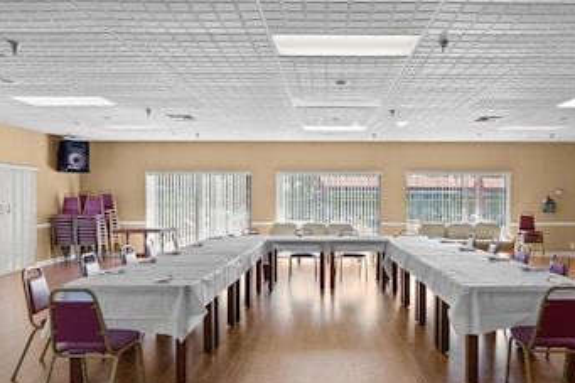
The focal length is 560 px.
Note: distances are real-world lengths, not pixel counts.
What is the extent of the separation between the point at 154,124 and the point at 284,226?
308 centimetres

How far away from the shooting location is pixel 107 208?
45.0 ft

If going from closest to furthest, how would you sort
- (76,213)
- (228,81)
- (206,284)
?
(206,284) < (228,81) < (76,213)

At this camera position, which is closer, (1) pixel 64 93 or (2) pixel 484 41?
(2) pixel 484 41

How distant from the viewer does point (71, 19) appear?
4468 mm

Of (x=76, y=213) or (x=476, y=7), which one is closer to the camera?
(x=476, y=7)

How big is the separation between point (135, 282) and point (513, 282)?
9.37 ft

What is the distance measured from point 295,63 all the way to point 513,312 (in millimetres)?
3209

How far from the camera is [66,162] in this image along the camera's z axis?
41.4 ft

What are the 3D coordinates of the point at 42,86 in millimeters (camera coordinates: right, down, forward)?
(-2959, -1268, 7161)

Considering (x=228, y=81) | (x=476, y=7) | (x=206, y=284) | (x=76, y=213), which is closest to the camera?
(x=476, y=7)

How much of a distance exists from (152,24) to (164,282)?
6.62ft

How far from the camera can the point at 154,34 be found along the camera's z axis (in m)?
4.83

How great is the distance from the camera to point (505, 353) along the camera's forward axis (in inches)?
196

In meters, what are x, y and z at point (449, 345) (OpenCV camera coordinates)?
(1.56, 1.47, 5.22)

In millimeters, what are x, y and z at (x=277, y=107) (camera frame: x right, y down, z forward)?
(-131, -1256, 8469)

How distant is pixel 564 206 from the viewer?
1336cm

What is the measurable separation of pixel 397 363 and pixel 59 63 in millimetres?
4436

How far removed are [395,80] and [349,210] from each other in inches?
304

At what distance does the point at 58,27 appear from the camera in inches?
185

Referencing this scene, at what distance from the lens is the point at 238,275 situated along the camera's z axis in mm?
6129

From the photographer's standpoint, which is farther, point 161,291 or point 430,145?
point 430,145

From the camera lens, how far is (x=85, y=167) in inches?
506
